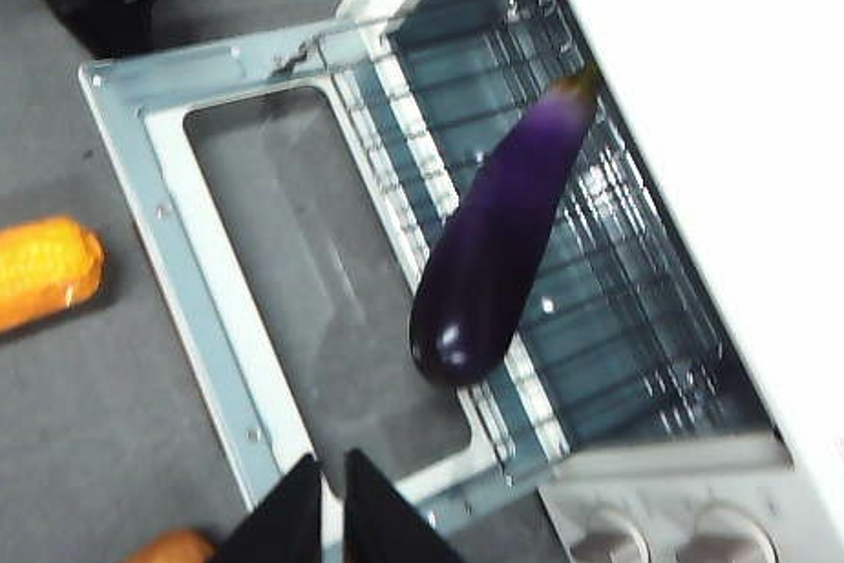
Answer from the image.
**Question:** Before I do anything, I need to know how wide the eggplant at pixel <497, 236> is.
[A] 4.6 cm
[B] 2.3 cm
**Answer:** [A] 4.6 cm

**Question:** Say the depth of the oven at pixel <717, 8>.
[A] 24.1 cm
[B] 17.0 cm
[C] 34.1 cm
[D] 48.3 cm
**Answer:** [C] 34.1 cm

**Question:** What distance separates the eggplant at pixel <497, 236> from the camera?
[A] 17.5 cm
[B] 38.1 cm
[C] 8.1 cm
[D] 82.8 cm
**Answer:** [B] 38.1 cm

